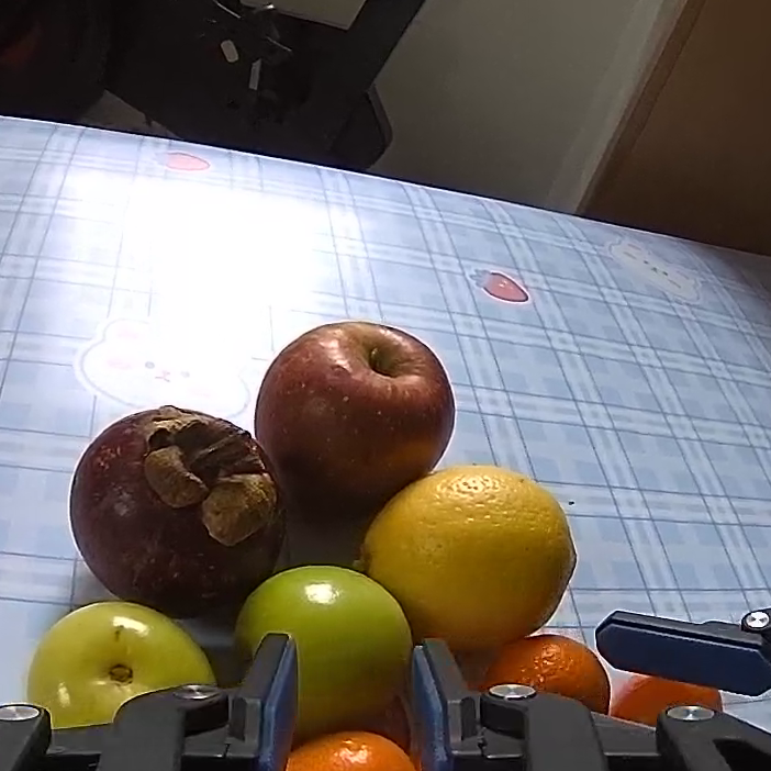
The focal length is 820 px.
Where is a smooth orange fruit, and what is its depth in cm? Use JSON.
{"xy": [546, 660], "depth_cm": 22.2}
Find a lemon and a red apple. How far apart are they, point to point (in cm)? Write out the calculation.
Lemon: at (473, 547), depth ≈ 22.3 cm
Red apple: at (352, 403), depth ≈ 23.9 cm
Offset across the image ≈ 5.2 cm
Depth offset = 23.9 - 22.3 = 1.6 cm
Straight-line distance = √(offset across the image² + depth offset²) = √(5.2² + 1.6²) = 5.4 cm
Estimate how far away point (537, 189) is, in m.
1.26
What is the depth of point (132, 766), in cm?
8.3
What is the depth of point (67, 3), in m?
0.94
